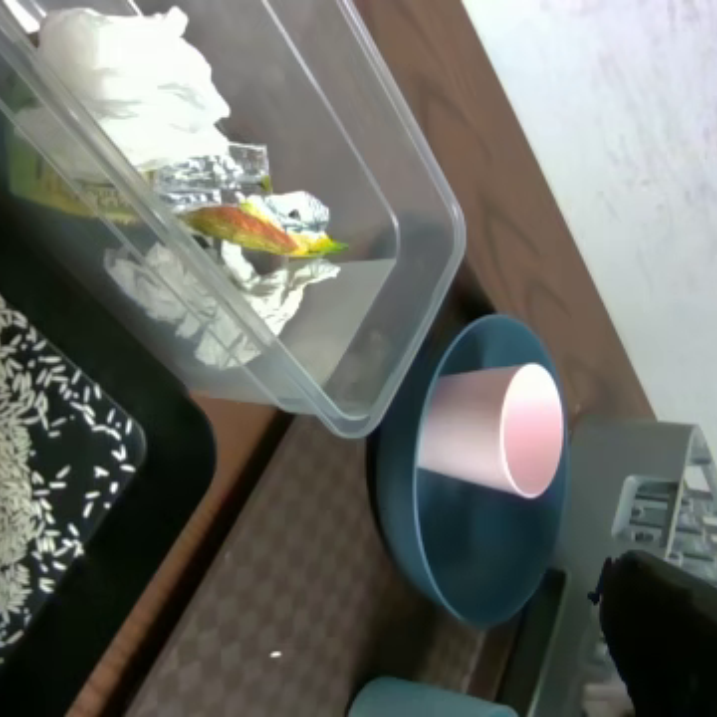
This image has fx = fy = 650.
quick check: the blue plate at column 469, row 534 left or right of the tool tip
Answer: Right
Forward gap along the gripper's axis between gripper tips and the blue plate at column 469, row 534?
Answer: 29.4 cm
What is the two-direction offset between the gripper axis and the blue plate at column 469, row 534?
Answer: Right 12.9 cm, then down 24.7 cm
